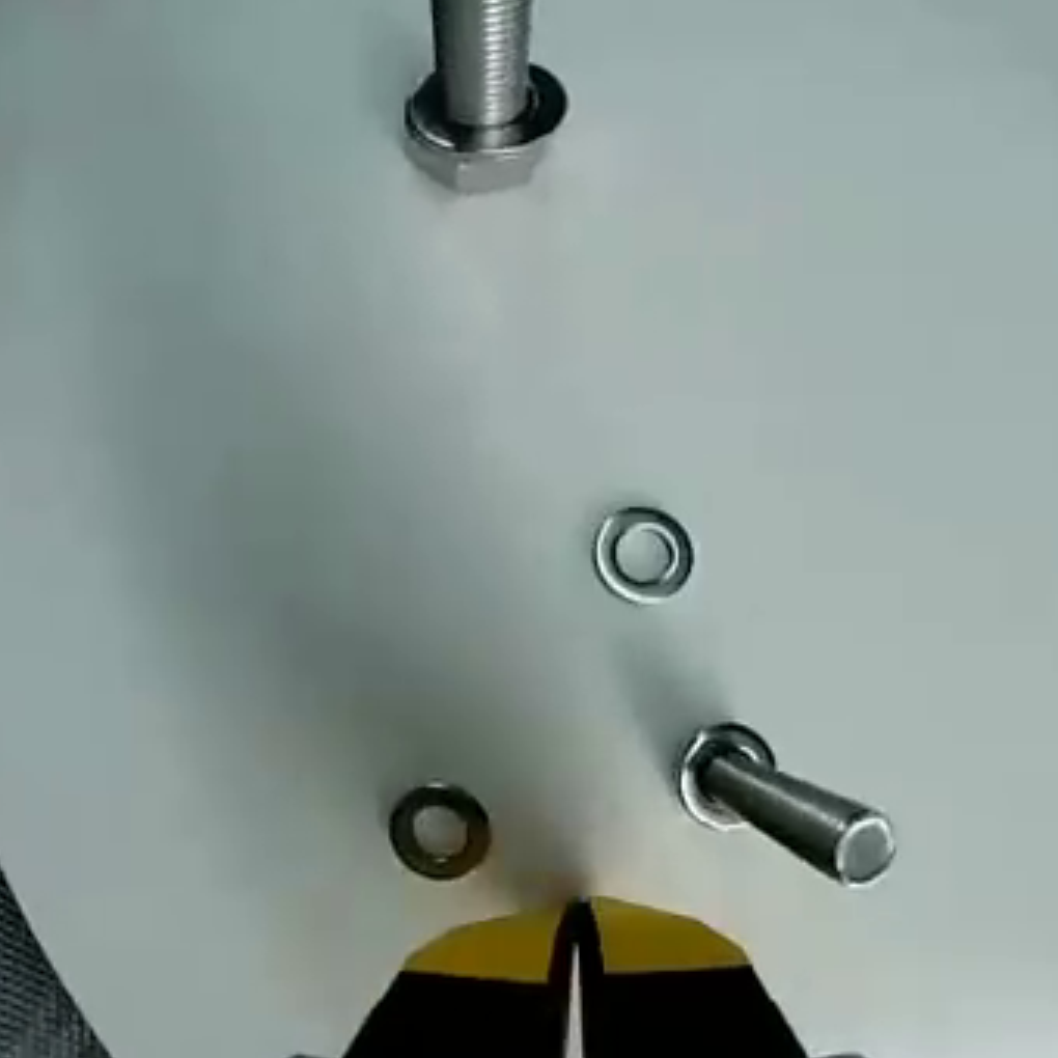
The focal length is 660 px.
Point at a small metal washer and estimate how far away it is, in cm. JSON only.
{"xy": [633, 521], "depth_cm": 12.7}
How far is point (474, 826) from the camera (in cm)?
12.1
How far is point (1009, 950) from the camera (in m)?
0.129
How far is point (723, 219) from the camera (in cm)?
13.3
